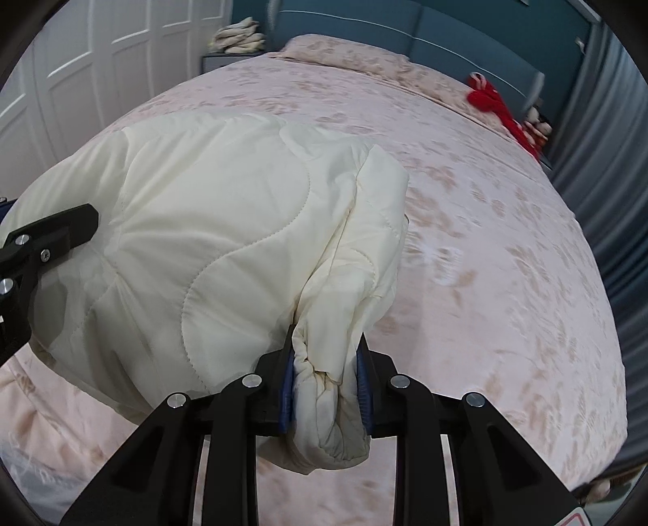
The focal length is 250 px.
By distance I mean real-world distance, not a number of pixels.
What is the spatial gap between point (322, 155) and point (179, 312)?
0.392 ft

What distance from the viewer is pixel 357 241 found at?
0.421 feet

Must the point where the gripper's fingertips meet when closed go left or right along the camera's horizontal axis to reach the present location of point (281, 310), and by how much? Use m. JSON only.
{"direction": "left", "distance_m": 0.021}

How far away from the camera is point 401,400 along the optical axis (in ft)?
0.227

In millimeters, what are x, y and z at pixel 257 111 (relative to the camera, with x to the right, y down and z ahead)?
(-173, -407, 524)

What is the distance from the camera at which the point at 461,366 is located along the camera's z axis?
257 mm

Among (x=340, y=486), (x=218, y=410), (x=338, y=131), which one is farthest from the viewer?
(x=338, y=131)

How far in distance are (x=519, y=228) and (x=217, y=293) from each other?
0.648 meters

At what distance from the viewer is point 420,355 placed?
0.258 meters

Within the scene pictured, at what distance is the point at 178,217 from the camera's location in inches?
3.87

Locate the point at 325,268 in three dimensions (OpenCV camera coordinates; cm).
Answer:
(0.0, -0.2, 12.0)

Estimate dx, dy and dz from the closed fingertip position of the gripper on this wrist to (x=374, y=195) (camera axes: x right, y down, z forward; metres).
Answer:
(0.029, -0.083, 0.017)

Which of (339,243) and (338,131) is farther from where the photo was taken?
(338,131)

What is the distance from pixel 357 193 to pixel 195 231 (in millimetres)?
91

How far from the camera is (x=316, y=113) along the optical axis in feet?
1.848

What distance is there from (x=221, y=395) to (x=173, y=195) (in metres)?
0.094

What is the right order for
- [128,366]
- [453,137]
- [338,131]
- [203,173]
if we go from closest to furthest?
[128,366]
[203,173]
[338,131]
[453,137]

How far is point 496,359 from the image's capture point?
0.268m

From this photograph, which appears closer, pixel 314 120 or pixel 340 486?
pixel 340 486

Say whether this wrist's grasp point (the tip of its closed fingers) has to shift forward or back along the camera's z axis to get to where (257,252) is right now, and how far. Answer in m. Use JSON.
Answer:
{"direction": "back", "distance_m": 0.024}

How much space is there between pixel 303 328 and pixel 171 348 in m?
0.058

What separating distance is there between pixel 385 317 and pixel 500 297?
220 millimetres

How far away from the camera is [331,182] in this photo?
13.6 cm

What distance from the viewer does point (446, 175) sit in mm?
504

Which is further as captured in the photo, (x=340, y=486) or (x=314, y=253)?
(x=340, y=486)

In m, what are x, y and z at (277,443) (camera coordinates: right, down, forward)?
(-0.020, 0.072, 0.086)

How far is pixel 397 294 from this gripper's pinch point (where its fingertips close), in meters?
0.191
